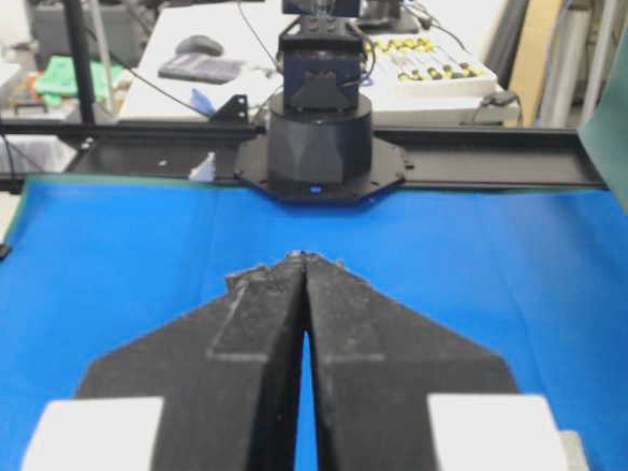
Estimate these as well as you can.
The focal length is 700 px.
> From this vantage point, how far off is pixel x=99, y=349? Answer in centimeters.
The depth is 57.1 cm.
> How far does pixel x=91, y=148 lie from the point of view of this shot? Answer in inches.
35.7 in or so.
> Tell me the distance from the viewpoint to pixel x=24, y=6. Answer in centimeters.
Estimated at 343.6 cm.
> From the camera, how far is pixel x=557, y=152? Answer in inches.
I'd say 36.2 in.
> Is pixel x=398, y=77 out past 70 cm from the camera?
yes
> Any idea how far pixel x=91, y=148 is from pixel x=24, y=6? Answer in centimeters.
Estimated: 295.2 cm.
